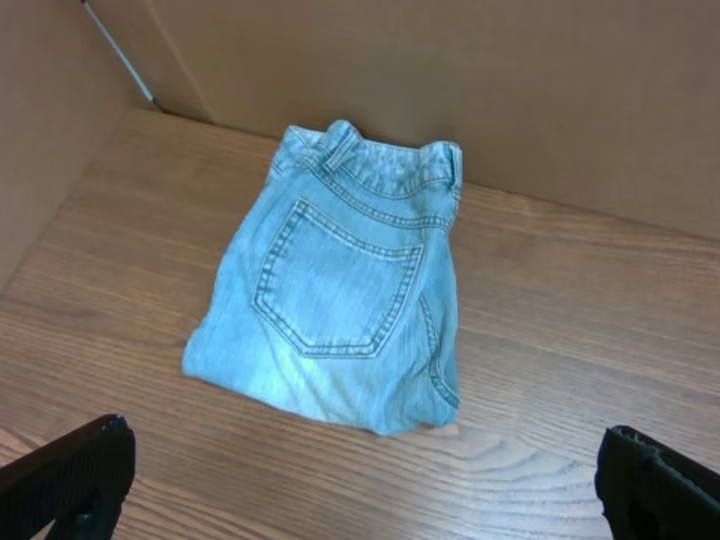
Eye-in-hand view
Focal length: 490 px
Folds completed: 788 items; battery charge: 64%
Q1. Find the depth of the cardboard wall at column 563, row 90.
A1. 37.3 centimetres.

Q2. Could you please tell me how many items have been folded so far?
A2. 788 items.

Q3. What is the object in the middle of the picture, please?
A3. A folded light-blue denim garment.

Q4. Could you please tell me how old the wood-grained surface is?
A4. I'm sorry, but I can't tell its age from a photo.

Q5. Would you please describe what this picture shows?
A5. A folded light-blue denim garment lies on a brown wood-grained surface in front of brown cardboard-like panels, with two dark gripper tips at the lower corners.

